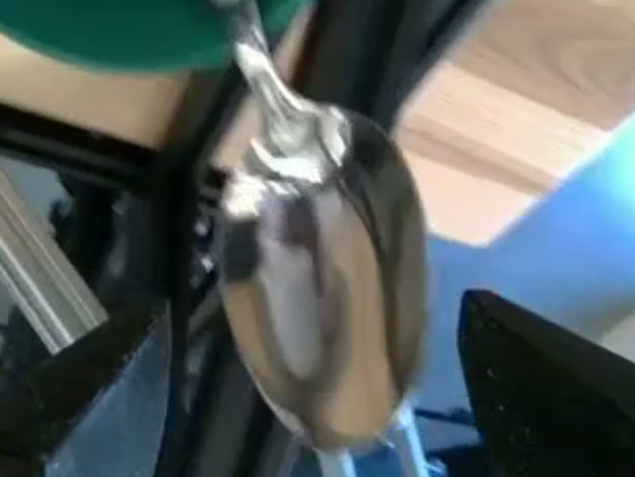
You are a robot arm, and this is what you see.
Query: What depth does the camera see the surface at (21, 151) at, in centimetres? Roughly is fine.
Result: About 27cm.
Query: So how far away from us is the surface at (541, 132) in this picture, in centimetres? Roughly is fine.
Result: Roughly 31cm from the viewpoint.
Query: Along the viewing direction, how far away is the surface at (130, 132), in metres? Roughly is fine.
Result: It's roughly 0.27m from the lens.
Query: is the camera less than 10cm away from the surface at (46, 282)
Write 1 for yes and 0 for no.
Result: 0
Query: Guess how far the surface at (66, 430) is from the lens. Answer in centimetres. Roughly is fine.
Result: About 6cm.
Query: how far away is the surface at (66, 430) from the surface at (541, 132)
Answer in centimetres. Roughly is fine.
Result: Best guess: 29cm.
